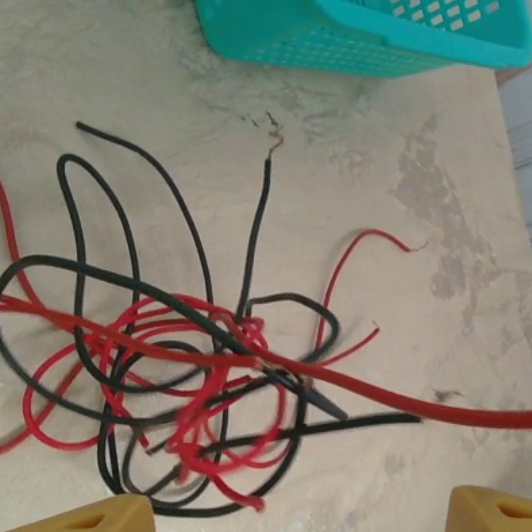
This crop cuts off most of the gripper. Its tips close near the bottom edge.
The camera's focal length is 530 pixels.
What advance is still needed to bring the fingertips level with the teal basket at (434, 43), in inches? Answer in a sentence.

The fingertips would draw even with the teal basket at (434, 43) after a forward move of 10.2 in.

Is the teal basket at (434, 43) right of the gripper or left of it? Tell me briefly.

The teal basket at (434, 43) lies to the gripper's right.

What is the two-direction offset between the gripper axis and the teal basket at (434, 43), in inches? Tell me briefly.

Move 3.0 in right and 3.3 in up.

